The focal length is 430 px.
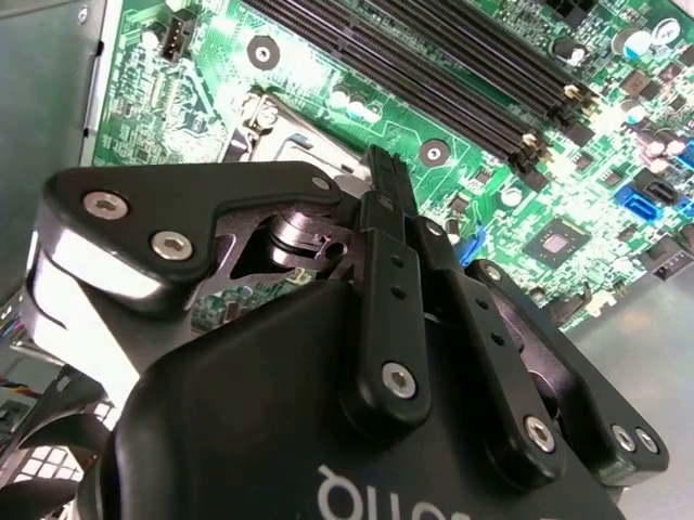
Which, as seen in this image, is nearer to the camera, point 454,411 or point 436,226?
point 454,411

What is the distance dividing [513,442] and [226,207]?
7.0 cm

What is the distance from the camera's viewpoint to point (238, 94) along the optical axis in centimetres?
16.5

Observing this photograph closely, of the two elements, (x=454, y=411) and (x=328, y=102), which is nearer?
(x=454, y=411)

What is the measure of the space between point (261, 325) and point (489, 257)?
0.498ft

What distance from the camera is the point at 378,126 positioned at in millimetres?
169

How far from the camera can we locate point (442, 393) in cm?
8.3

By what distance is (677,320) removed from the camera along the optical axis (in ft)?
0.69

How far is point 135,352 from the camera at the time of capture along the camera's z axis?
68 millimetres

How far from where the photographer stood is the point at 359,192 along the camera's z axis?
0.14m

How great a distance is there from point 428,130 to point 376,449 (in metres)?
0.13

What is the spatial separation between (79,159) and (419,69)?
0.517ft

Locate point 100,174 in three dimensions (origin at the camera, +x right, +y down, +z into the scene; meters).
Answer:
(-0.045, -0.015, 0.079)

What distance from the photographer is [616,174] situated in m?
0.17

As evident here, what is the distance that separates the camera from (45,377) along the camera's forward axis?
0.20 m

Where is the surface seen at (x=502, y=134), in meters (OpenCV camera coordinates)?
(0.059, -0.047, 0.161)

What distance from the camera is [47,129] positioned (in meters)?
0.16

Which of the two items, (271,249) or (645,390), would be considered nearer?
(271,249)

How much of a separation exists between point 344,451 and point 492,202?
0.483 feet

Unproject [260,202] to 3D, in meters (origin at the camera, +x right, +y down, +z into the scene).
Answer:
(-0.019, -0.013, 0.100)

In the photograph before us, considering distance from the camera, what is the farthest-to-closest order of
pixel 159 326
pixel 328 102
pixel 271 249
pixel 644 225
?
pixel 644 225
pixel 328 102
pixel 271 249
pixel 159 326

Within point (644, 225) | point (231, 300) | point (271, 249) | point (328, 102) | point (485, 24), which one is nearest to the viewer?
point (271, 249)

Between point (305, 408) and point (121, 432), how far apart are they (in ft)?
0.08
